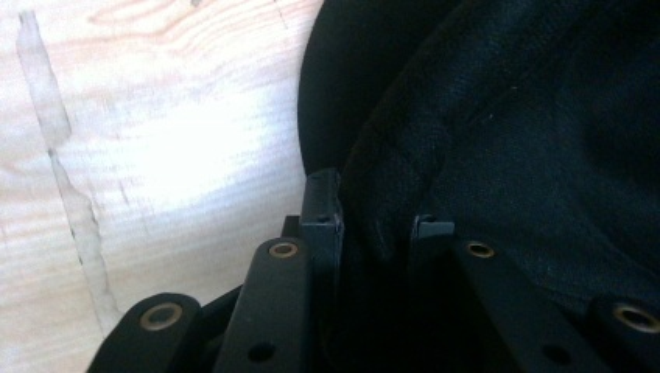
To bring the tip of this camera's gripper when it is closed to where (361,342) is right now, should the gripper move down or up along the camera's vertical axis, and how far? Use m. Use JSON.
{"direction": "down", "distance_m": 0.032}

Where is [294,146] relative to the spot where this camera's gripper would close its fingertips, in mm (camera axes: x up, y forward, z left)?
(23, 14, 23)

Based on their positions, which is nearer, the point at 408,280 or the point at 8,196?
the point at 408,280

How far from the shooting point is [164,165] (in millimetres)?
126

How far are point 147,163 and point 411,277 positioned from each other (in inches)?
4.06

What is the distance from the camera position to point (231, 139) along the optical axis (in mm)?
130

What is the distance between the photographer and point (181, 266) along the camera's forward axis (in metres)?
0.12

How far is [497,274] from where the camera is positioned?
0.07 m

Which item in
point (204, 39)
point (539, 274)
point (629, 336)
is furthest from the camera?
point (204, 39)

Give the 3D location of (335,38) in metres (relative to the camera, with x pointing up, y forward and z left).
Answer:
(0.053, 0.120, -0.002)

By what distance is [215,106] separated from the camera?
5.20 inches

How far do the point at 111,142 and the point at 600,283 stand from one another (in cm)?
18.4

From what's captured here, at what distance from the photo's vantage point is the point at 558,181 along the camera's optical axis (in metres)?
0.13

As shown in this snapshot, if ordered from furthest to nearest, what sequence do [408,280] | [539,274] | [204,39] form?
1. [204,39]
2. [539,274]
3. [408,280]

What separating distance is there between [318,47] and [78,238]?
0.358 ft

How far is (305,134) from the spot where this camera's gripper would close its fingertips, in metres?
0.03

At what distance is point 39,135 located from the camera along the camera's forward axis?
124 mm

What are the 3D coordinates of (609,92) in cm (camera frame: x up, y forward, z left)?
(3.7, 13.0, -10.8)

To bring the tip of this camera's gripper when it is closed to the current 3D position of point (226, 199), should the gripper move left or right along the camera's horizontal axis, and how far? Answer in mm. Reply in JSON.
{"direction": "left", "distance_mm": 48}

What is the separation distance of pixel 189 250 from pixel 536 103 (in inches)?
5.54

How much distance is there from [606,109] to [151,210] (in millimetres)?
176

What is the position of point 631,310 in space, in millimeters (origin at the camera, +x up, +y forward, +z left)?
(-22, 60, -54)

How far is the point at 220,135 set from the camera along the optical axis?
0.13 meters

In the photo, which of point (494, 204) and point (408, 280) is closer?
point (408, 280)

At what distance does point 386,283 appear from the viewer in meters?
0.08

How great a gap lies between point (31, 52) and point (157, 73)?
47mm

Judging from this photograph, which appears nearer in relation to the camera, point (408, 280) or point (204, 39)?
point (408, 280)
